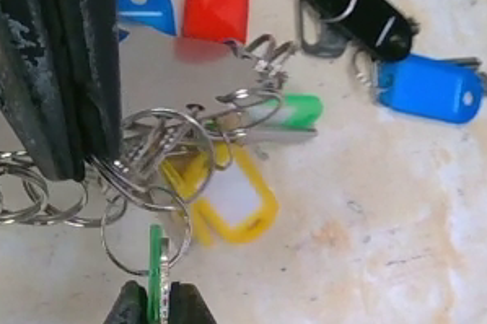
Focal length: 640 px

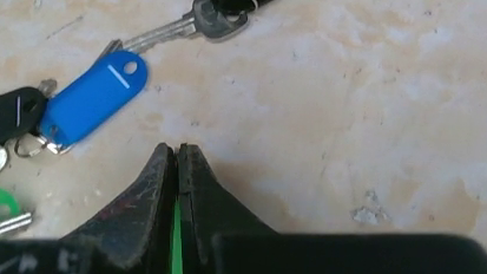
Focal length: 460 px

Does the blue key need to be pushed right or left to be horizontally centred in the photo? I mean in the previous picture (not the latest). left
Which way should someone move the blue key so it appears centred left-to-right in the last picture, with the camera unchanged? right
